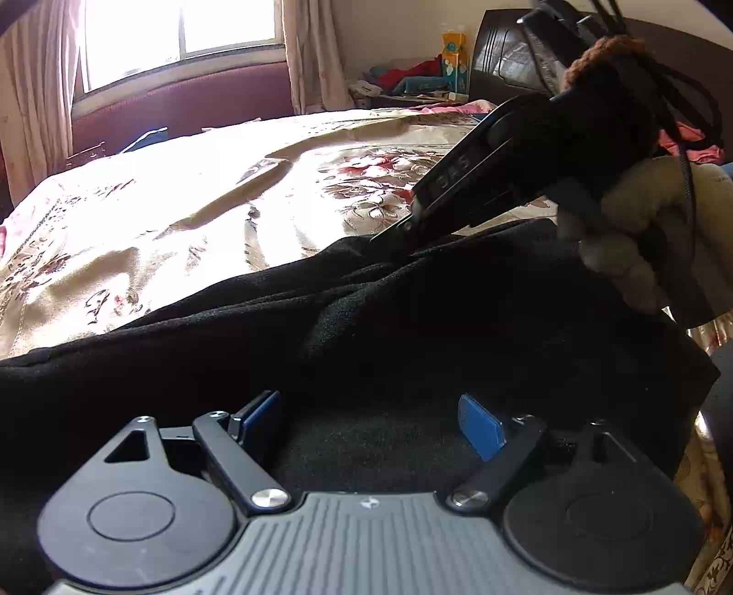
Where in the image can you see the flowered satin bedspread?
[205, 220]

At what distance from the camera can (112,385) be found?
128mm

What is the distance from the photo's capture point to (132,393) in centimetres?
13.0

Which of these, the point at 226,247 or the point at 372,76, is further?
the point at 372,76

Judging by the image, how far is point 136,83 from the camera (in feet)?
4.386

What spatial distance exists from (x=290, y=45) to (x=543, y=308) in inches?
83.64

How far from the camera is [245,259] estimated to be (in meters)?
0.266

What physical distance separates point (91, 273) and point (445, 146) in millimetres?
613

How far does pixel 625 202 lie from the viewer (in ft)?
0.377

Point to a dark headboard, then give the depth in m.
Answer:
(504,51), 1.110 m

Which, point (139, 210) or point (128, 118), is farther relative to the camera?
point (128, 118)

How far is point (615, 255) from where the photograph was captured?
0.132 meters

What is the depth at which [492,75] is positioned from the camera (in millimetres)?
1209

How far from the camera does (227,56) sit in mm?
1524

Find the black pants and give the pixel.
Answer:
[366, 321]

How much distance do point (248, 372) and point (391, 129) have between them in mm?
674

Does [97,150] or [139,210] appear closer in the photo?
[139,210]

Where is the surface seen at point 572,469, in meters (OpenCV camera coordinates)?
(0.047, 0.035, 0.061)

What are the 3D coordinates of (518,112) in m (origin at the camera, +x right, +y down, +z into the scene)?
(0.060, -0.079, 0.105)

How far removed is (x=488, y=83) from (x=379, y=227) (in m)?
1.492
